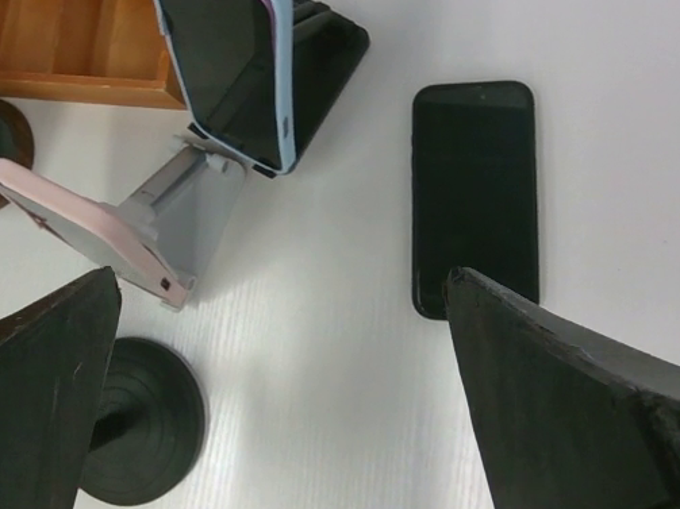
Would panning the wrist camera slightly left bring the black phone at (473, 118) nearer the image centre?
no

Of the right or left border of the picture, which does the black phone sit nearer to?
right

